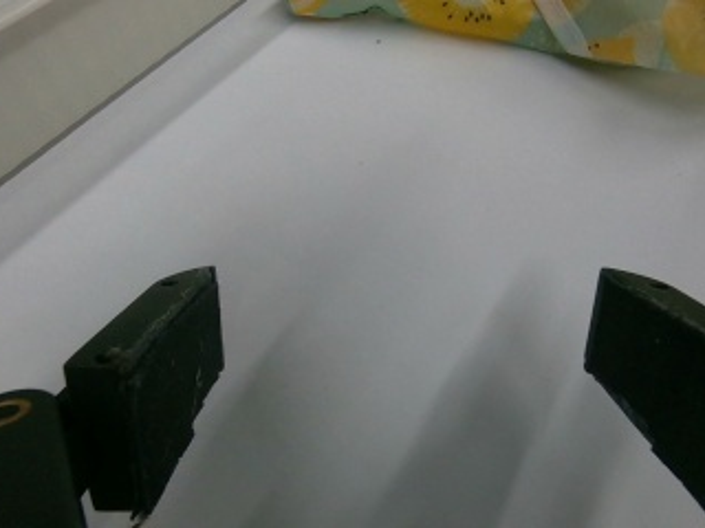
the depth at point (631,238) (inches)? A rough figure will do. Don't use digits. five inches
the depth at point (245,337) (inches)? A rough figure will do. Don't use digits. five inches
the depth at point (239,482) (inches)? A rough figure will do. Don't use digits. four inches
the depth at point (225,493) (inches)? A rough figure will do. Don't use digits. four inches
